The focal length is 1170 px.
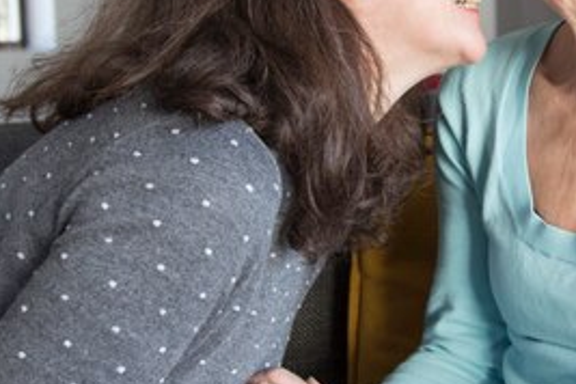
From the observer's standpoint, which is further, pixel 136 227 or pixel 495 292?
pixel 495 292

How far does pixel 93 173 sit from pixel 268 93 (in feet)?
0.59

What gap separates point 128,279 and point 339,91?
0.29 metres

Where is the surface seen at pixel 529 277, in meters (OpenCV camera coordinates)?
(0.27, 0.09, 1.28)

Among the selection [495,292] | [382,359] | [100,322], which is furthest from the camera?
[382,359]

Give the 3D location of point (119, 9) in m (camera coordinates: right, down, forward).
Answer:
(-0.18, -0.19, 1.25)

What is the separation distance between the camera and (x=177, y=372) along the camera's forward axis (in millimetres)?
1127

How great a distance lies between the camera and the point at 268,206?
1.07 m

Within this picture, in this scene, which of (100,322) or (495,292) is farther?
(495,292)

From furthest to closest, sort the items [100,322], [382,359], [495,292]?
[382,359] > [495,292] > [100,322]

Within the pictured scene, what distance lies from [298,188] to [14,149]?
64 centimetres

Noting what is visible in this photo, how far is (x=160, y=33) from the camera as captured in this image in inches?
45.5

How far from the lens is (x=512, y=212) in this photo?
133cm

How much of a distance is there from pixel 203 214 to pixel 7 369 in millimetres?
203

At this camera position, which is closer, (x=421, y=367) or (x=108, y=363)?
(x=108, y=363)

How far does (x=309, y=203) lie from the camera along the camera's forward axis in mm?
1143

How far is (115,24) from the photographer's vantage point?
48.8 inches

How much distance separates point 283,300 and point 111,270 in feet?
0.82

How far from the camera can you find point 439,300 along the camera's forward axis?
1457 millimetres

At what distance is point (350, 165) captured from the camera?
3.82 ft

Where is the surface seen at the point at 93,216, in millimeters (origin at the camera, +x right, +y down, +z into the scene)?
(-162, 20, 1017)

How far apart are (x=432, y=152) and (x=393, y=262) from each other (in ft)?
0.54

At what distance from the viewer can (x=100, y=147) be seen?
1.08 metres
